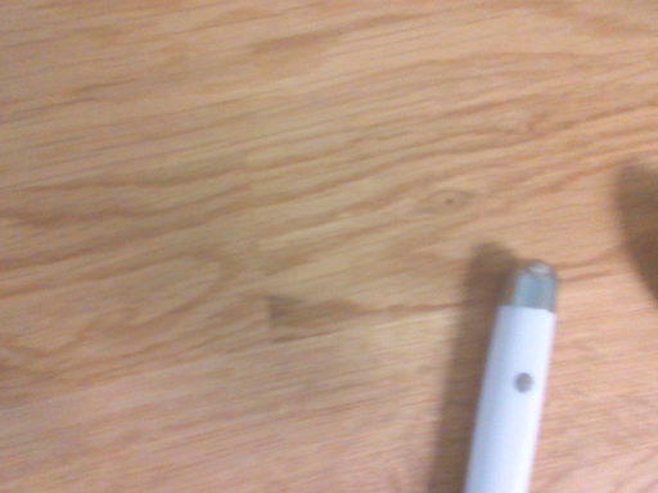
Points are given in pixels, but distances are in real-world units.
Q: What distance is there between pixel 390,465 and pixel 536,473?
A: 4 centimetres
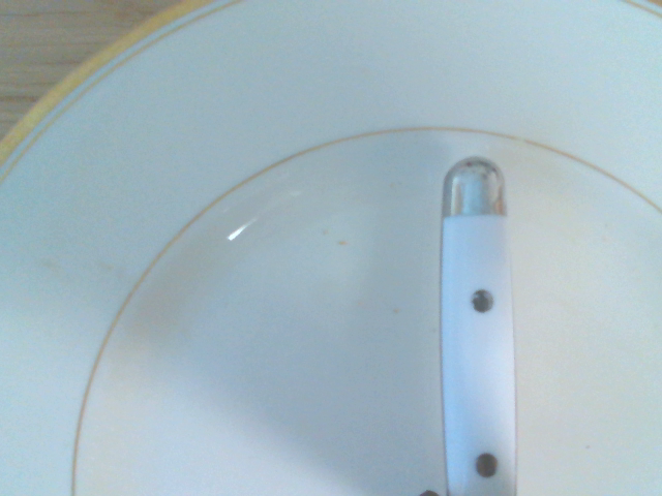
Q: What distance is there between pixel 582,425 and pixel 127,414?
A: 11 centimetres
